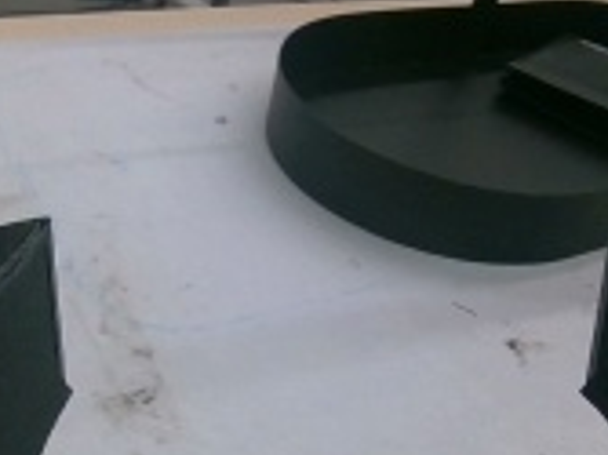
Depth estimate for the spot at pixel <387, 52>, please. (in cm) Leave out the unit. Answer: 39.3
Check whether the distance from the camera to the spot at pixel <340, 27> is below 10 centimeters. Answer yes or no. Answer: no
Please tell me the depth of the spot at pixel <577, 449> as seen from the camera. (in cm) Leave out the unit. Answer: 22.0
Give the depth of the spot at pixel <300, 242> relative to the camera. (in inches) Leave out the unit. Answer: 10.9
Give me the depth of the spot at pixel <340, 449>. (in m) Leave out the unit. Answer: 0.204
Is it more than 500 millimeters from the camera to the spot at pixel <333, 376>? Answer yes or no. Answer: no
